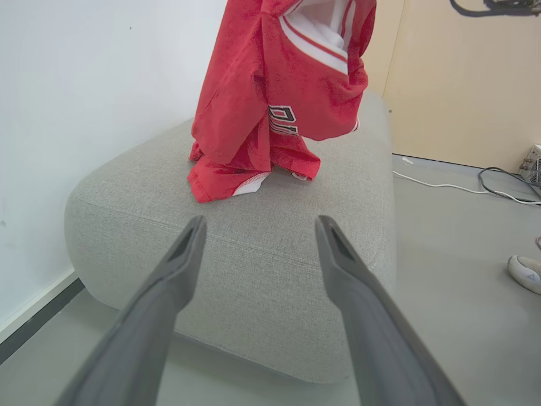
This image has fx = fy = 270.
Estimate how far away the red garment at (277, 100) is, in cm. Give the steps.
Physical size ≈ 17.7 cm
Edges: (201, 92), (357, 109)
Size in pixels = √((357 - 201)² + (109 - 92)²) = 157 px
Depth = focal length · physical size / size in pixels = 270 · 17.7 / 157 = 30.4 cm
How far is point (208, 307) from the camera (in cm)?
40.3
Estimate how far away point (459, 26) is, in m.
1.073
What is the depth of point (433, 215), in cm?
100.0
